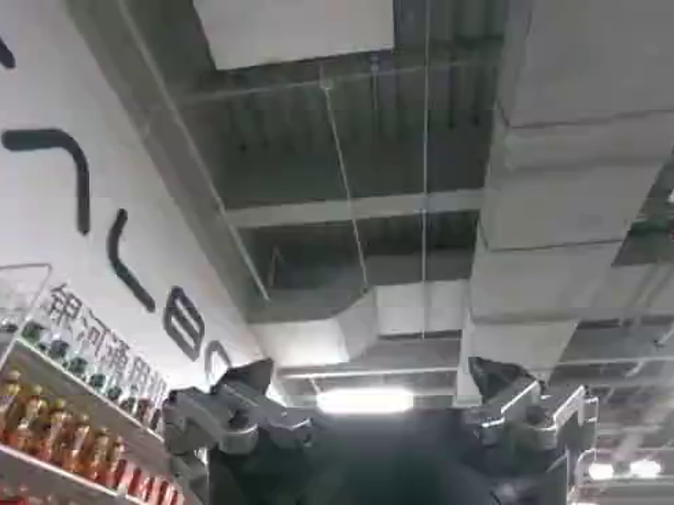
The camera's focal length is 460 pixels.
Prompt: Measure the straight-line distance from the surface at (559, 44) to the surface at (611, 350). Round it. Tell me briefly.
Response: ~1.9 meters

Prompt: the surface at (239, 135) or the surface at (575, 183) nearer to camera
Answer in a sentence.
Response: The surface at (575, 183) is in front.

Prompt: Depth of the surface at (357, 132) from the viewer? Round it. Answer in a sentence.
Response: I'd estimate 2.0 meters.

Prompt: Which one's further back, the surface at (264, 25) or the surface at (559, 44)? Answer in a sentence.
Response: The surface at (264, 25), it's more distant.

